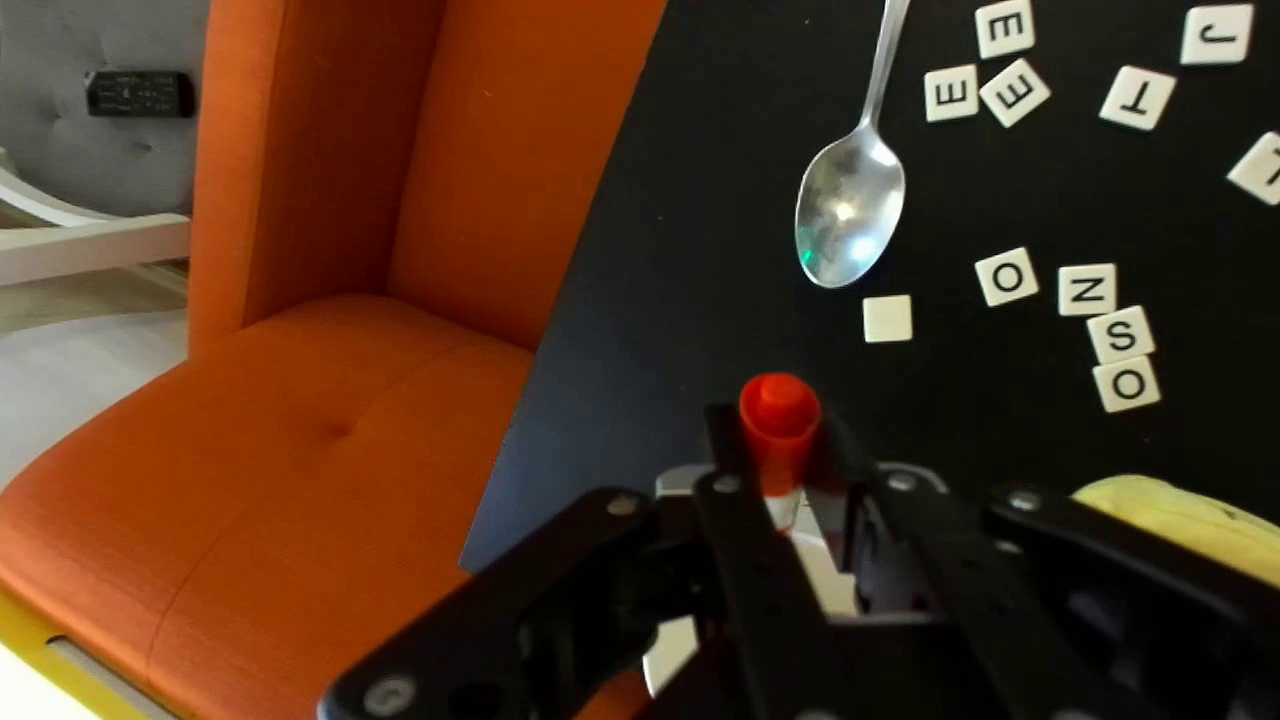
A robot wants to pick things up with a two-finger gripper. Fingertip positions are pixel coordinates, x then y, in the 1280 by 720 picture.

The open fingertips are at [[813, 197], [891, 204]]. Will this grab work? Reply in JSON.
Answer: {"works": false, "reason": "too_narrow"}

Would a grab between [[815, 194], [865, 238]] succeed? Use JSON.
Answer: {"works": false, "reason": "too_narrow"}

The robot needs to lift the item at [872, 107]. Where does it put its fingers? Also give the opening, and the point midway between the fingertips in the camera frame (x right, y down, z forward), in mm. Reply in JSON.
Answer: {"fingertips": [[777, 182], [934, 185]], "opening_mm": 63, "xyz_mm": [86, -75, 304]}

